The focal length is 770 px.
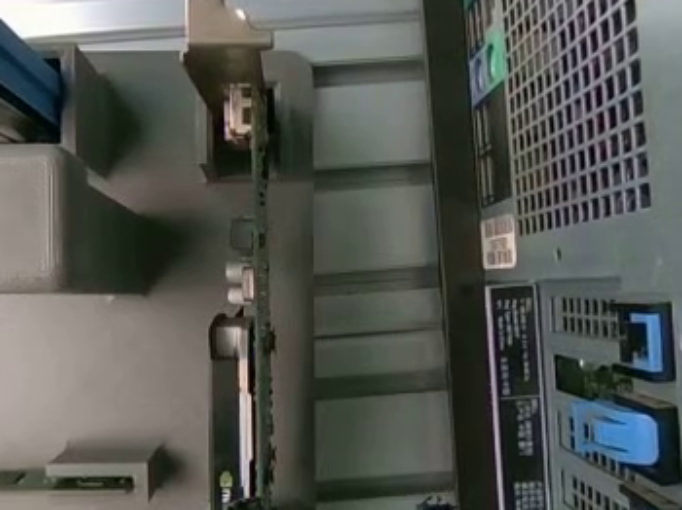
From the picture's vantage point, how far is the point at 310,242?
290 mm

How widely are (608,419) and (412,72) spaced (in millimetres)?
172

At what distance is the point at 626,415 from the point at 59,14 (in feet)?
0.810

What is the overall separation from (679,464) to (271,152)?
0.497ft

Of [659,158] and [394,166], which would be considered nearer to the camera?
[659,158]

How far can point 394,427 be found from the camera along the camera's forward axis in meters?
0.294

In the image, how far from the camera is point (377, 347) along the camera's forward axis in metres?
0.295

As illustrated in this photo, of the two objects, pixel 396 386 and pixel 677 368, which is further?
pixel 396 386

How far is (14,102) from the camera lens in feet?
0.709

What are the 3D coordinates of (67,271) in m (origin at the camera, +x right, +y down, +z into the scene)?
(-0.054, 0.003, 0.148)

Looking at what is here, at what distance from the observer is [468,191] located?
28.1cm

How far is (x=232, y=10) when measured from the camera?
0.169 metres

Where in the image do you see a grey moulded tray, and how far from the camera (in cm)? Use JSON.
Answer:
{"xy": [26, 357], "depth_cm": 27.9}

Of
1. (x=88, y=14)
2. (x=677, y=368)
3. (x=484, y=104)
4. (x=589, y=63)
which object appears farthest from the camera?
(x=88, y=14)

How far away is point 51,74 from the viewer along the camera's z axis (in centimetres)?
24.2

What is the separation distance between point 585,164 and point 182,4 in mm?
175

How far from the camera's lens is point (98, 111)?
273mm

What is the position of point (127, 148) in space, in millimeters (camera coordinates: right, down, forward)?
(-80, -40, 287)
